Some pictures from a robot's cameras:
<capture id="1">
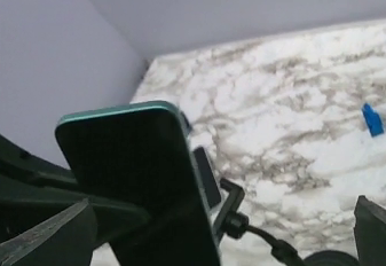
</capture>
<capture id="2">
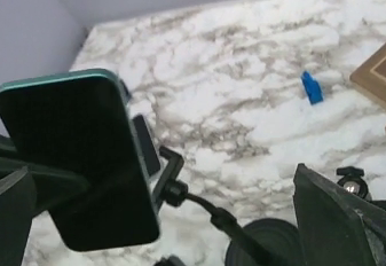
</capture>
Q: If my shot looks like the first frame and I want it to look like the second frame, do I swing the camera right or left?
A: Right
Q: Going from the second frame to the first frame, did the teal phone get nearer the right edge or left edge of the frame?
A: Right edge
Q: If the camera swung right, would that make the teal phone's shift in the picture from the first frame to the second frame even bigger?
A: Yes
